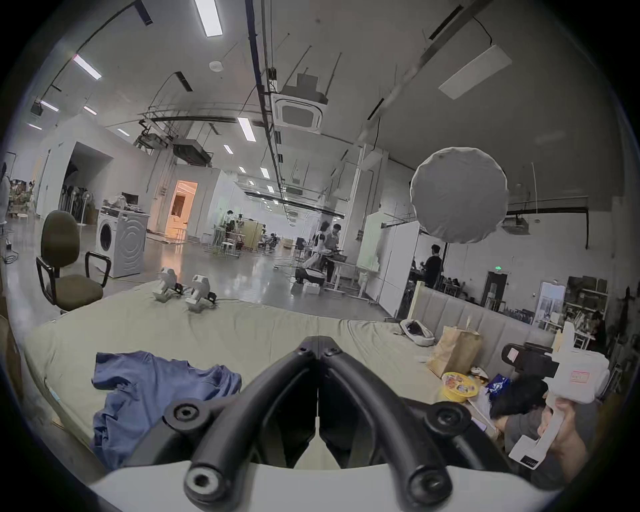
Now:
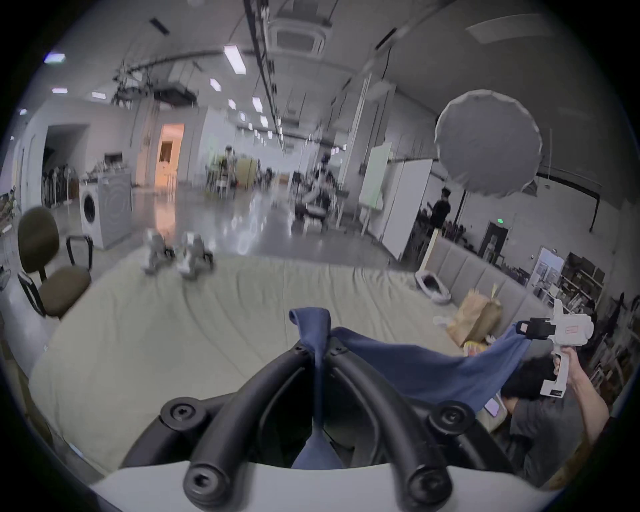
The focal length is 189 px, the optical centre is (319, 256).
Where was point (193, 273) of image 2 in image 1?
[198, 307]
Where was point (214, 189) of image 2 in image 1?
[221, 247]
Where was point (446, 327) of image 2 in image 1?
[426, 363]
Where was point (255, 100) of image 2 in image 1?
[263, 168]
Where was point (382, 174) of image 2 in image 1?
[377, 238]
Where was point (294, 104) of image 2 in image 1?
[298, 174]
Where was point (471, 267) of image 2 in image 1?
[453, 308]
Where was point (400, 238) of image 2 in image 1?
[395, 297]
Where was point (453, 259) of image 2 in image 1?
[435, 304]
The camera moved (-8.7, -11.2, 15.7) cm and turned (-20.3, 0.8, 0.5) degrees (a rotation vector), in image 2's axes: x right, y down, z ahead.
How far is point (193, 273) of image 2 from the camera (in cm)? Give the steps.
In image 1: (198, 307)
Lens distortion: too large to triangulate
Estimated depth ~ 73.0 cm
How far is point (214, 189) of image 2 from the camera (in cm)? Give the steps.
In image 1: (221, 247)
Lens distortion: too large to triangulate
Estimated depth ~ 483.8 cm
